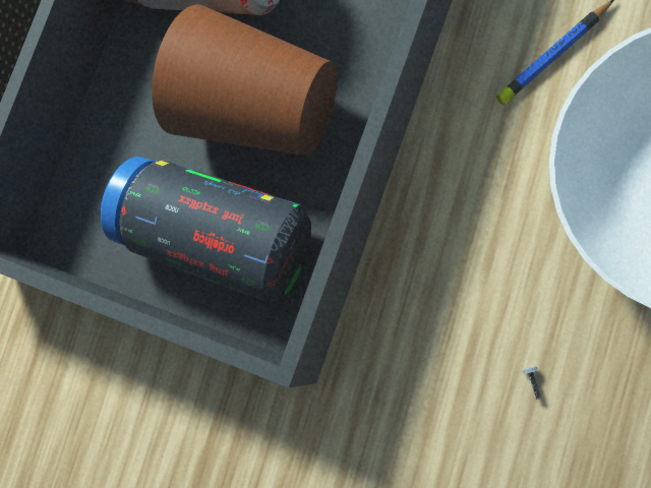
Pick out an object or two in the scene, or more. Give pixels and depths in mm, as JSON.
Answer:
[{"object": "pencil", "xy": [551, 54], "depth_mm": 498}, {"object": "jar", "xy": [206, 227], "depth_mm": 463}, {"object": "cup", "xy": [240, 85], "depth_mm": 458}]

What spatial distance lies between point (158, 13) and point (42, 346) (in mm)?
271

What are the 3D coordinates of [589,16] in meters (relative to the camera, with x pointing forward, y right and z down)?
(0.496, 0.179, -0.154)

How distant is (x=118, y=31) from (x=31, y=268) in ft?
0.684

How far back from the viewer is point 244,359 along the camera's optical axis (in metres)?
0.441

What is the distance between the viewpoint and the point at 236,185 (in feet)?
1.594

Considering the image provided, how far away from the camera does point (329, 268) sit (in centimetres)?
43.8

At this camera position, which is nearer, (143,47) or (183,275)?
(183,275)

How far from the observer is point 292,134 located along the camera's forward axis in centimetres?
46.4

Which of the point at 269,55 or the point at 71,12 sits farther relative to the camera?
the point at 71,12

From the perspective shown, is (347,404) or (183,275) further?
(183,275)

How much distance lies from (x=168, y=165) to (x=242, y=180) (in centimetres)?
6.2

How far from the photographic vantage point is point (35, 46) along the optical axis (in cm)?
50.5

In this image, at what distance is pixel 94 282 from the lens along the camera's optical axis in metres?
0.548

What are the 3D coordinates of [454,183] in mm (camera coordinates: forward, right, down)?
(506, 89, -42)

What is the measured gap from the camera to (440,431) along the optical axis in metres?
0.483

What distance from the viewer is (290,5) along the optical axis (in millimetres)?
549

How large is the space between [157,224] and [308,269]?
111 mm
